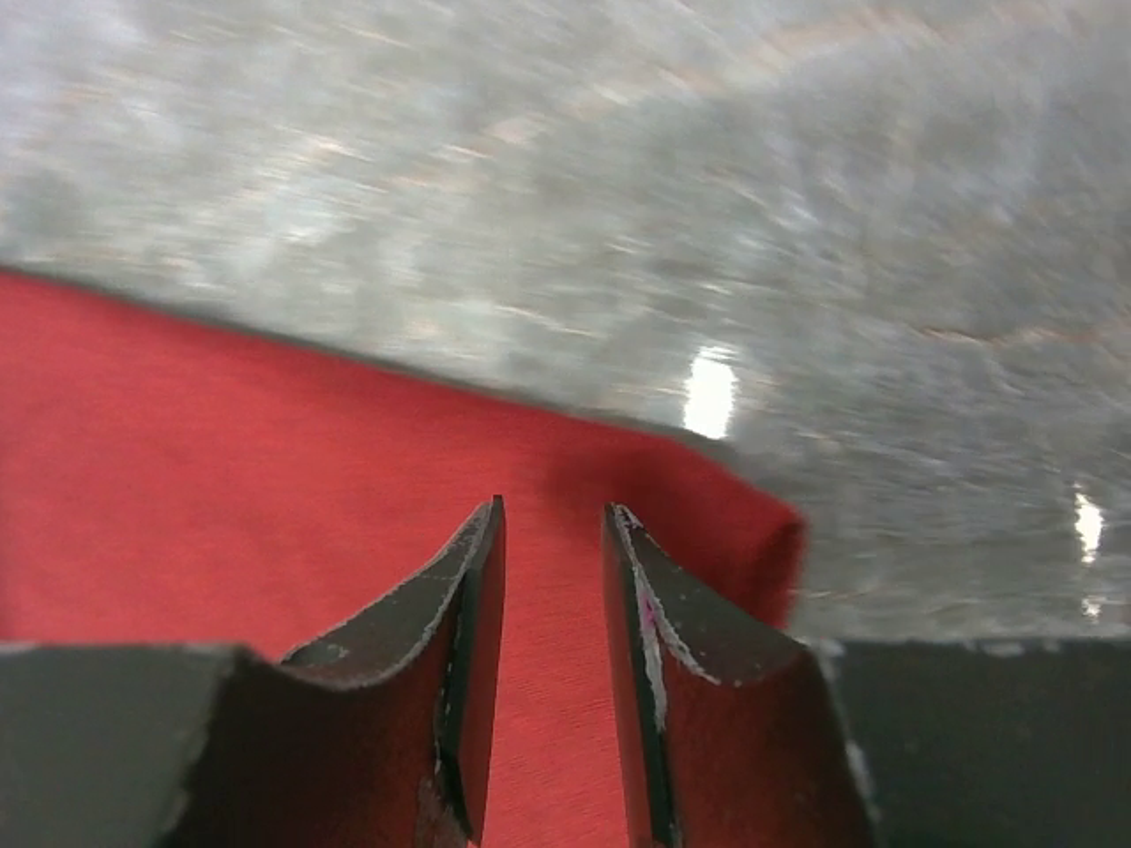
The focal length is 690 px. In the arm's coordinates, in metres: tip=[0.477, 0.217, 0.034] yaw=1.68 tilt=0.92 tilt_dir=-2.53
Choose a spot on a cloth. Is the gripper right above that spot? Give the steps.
Cloth: pixel (209, 484)
Where the gripper would land: (595, 506)
Offset right in the picture ≈ -0.165 m
Offset up in the picture ≈ -0.010 m, after correcting for the viewing angle (in raw pixels, the point is above the landing spot)
Picture right, in the arm's axes = (cos(yaw), sin(yaw)) = (cos(1.68), sin(1.68)) = (-0.109, 0.994)
Picture up, in the arm's axes = (-sin(yaw), cos(yaw)) = (-0.994, -0.109)
Move = offset right × picture right + offset up × picture up = -0.165 × (-0.109, 0.994) + (-0.010) × (-0.994, -0.109) = (0.028, -0.163) m
Goal = tip + move = (0.477, 0.217) + (0.028, -0.163) = (0.505, 0.054) m
Distance to move = √(0.028² + (-0.163)²) = 0.165 m
Lined up (within 0.02 m)? 0.165 ≥ 0.02, so no
